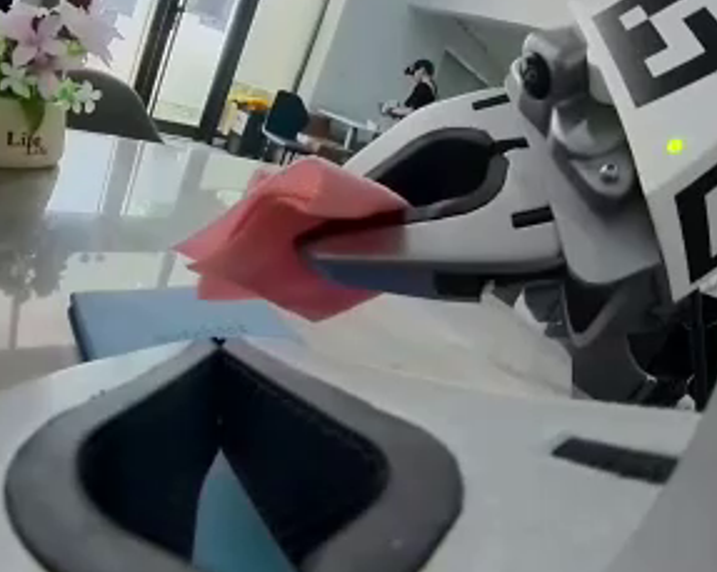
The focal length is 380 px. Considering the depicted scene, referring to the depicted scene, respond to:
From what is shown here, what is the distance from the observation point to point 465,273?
0.144m

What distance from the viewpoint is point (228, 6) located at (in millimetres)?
2645

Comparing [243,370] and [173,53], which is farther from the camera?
[173,53]

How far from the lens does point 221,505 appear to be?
16.3cm

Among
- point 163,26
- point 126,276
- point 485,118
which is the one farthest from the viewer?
point 163,26

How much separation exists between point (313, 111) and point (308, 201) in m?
3.857

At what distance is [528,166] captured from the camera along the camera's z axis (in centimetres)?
14.5

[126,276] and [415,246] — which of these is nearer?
[415,246]

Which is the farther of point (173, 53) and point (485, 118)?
point (173, 53)

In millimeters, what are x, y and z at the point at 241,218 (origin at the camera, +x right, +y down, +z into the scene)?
(-47, -26, 149)

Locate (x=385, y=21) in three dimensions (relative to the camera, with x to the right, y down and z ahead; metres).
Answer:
(0.508, -2.837, 3.657)

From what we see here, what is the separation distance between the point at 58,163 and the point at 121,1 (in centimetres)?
295.3

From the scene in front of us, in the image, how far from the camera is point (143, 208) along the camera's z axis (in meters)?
0.348

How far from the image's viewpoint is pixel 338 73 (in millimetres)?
3567

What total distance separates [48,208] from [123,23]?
3075 mm

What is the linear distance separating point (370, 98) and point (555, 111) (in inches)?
175.23

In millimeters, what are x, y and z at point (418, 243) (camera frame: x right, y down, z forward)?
(23, -15, 149)

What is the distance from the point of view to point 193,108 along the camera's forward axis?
9.828 ft

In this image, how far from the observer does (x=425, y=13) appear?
4069 mm

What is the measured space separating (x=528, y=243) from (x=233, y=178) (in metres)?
0.532

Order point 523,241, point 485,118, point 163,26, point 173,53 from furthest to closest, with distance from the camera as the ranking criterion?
point 173,53 > point 163,26 > point 485,118 > point 523,241

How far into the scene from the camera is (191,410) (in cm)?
9.4

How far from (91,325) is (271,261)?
124mm
